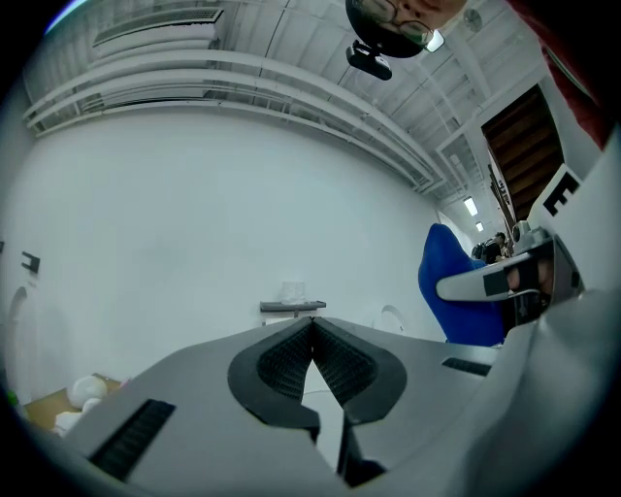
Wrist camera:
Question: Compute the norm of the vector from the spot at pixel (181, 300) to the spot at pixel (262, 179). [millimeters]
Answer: about 852 millimetres

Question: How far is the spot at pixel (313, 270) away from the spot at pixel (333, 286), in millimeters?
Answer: about 158 millimetres

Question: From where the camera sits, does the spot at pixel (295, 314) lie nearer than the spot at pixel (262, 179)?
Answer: yes

